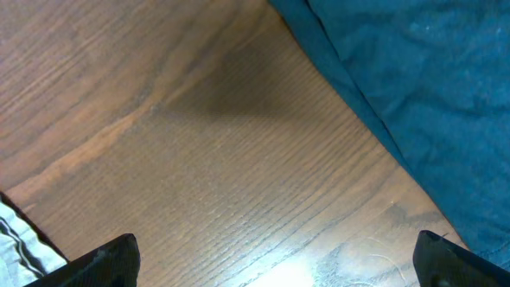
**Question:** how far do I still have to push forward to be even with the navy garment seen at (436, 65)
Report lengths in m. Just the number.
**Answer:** 0.168

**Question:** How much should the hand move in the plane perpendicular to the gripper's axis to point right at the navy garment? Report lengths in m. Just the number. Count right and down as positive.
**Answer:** 0.133, -0.043

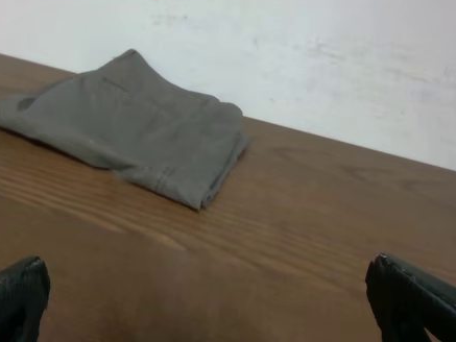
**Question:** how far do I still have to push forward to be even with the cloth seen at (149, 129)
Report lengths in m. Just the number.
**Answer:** 0.342

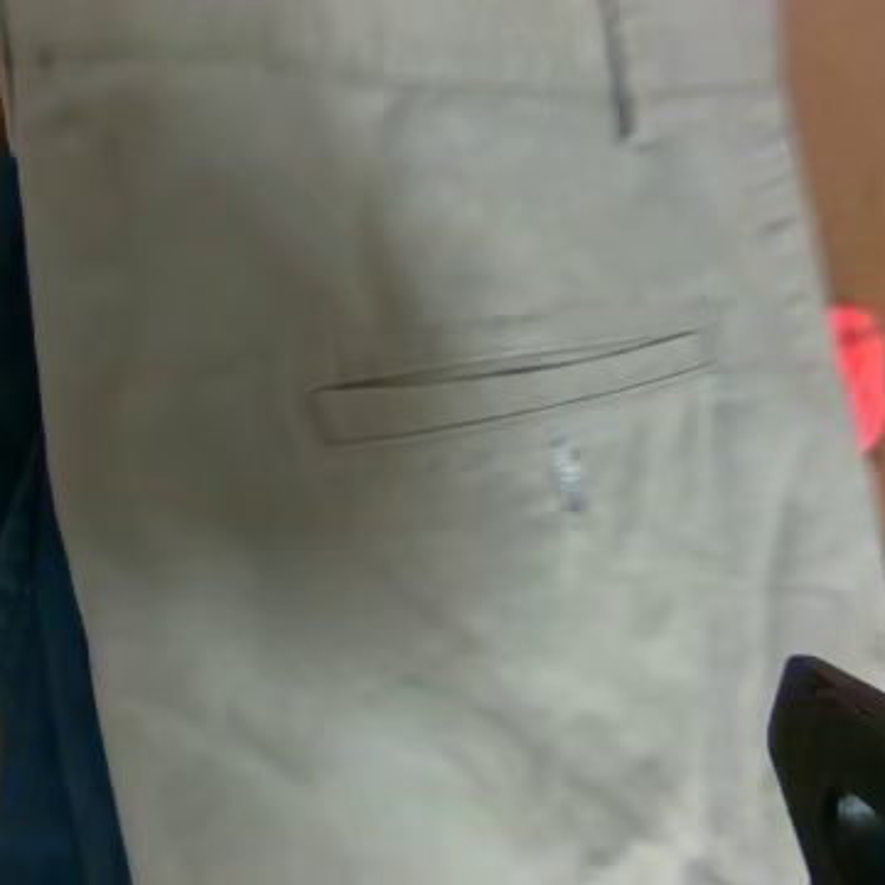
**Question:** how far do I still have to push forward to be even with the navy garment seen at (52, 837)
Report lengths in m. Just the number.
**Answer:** 0.024

